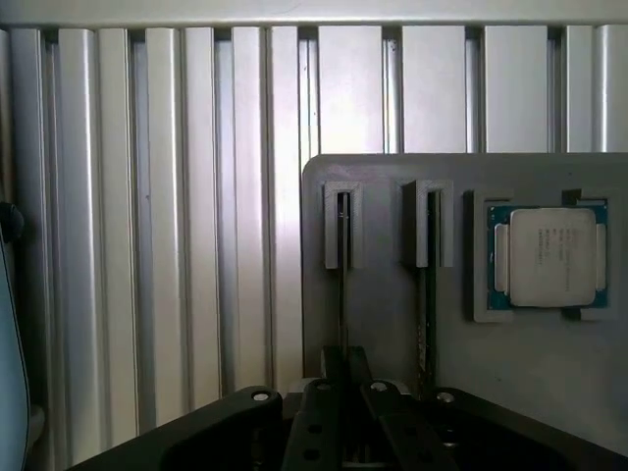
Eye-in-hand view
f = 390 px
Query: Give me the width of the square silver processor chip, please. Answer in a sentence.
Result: From the image, the width of the square silver processor chip is estimated at 0.038 meters.
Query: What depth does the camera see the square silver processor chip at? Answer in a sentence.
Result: In this image, the depth of the square silver processor chip is roughly 0.164 meters.
